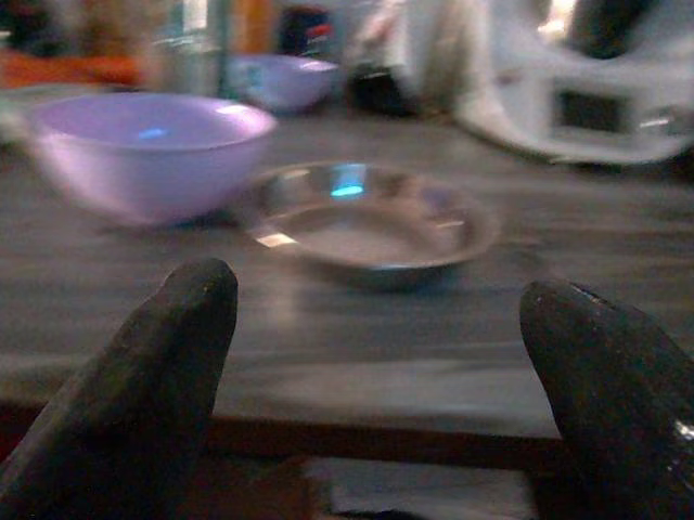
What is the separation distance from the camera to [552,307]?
9.0cm

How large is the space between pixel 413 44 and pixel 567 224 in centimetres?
43.8

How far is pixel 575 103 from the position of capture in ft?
1.732

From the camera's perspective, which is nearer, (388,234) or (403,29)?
(388,234)

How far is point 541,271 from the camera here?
293 mm

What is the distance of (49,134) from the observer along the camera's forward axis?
23.2 cm

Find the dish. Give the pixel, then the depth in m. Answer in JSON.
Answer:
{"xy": [362, 221], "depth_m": 0.306}

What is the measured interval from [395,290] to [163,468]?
18.8cm

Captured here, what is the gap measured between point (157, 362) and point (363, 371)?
0.465 feet

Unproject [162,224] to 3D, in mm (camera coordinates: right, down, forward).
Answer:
(-110, -20, 256)

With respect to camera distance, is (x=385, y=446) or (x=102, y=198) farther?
(x=102, y=198)

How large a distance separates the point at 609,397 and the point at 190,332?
6.9 centimetres

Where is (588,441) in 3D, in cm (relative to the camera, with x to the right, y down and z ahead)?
(4.0, 3.1, 7.3)

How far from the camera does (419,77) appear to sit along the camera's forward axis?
0.700 meters

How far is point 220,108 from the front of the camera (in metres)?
0.320

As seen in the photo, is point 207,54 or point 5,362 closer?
point 5,362

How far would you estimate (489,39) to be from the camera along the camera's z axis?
0.543m

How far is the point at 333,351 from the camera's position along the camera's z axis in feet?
0.672
